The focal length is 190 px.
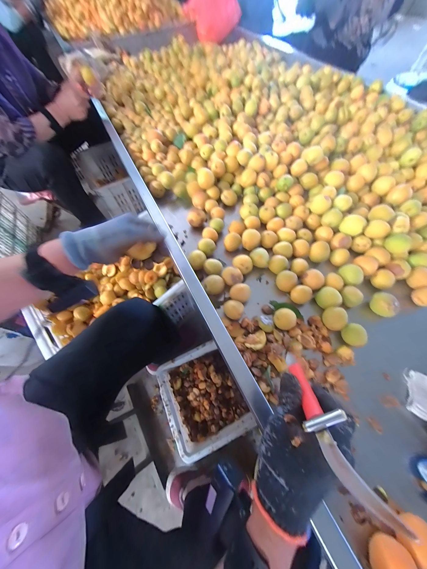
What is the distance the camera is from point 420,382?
13.04 inches

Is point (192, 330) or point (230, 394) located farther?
point (192, 330)

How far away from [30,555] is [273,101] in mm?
1188

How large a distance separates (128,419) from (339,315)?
0.739 meters

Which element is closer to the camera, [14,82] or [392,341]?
[392,341]

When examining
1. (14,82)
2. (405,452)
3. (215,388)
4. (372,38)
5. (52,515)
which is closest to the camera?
(52,515)

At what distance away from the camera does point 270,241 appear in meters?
0.463

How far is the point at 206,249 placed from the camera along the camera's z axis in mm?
453

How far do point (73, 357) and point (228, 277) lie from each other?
317 millimetres

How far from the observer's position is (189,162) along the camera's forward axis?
62.1 cm

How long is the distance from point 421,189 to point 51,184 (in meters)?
1.226

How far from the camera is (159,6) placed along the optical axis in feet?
4.379

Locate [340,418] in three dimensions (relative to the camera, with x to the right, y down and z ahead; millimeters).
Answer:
(111, 117, 167)

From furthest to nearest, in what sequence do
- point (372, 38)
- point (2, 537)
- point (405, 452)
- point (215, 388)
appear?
1. point (372, 38)
2. point (215, 388)
3. point (405, 452)
4. point (2, 537)

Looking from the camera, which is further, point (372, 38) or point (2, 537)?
point (372, 38)

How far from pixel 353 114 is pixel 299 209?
21.26 inches

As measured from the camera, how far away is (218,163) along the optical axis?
1.726 ft

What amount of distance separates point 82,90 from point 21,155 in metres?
0.330

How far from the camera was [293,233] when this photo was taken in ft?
1.499

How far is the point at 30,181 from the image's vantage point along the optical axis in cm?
77.4

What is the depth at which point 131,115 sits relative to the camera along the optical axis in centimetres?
78.6

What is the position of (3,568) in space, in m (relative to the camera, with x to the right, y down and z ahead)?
(-0.175, 0.237, 0.160)

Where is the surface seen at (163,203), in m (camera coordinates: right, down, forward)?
(-0.155, -0.252, 0.599)
